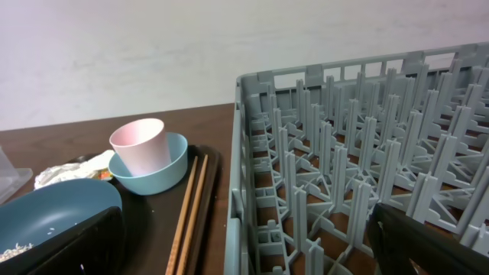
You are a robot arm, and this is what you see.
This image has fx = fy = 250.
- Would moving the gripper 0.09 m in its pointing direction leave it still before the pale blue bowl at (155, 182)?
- yes
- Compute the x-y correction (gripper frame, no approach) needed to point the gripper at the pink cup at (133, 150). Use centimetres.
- You'd move 14.4 cm left and 8.0 cm down.
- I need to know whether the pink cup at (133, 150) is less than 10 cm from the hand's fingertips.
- no
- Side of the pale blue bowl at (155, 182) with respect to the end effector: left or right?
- I'd say left.
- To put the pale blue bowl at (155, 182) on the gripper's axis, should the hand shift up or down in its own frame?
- The gripper should go down.
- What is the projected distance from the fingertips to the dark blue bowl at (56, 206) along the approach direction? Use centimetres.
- Roughly 19.3 cm ahead of the tips.
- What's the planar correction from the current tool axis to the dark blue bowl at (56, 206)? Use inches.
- Move 10.1 in left and 6.2 in down.
